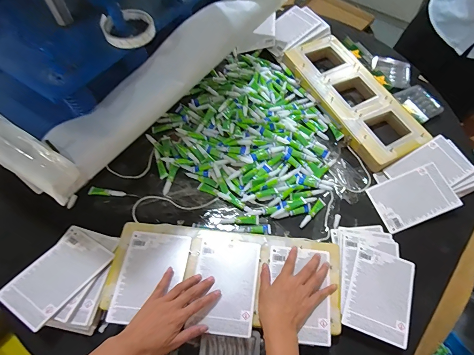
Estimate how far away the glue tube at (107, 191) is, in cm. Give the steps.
Endpoints: (88, 190), (126, 193)
Real size ~ 8.4 cm
Size in pixels = sqrt((126 - 88)**2 + (193 - 190)**2) = 38 px
Focal length ~ 300 px
Depth = focal length * real size / size in pixels = 300 * 8.4 / 38 = 66.3 cm
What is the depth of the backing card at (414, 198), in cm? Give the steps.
Endpoints: (377, 213), (448, 183)
Real size ~ 17.0 cm
Size in pixels = sqrt((448 - 377)**2 + (213 - 183)**2) = 77 px
Depth = focal length * real size / size in pixels = 300 * 17.0 / 77 = 66.2 cm
